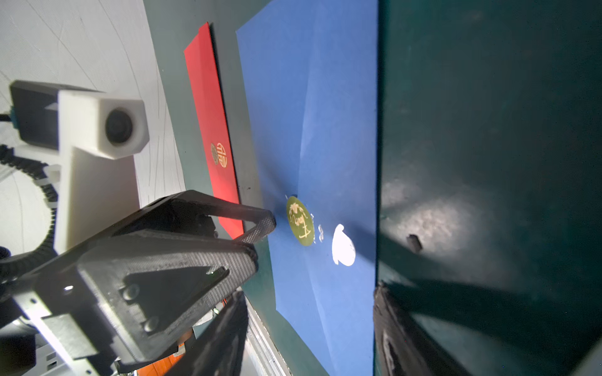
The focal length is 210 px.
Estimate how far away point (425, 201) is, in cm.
7.0
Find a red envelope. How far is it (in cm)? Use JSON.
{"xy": [199, 56], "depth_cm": 21.7}
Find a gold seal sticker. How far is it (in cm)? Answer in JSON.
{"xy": [299, 217], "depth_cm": 13.4}
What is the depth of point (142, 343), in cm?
10.7
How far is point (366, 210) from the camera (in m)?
0.090
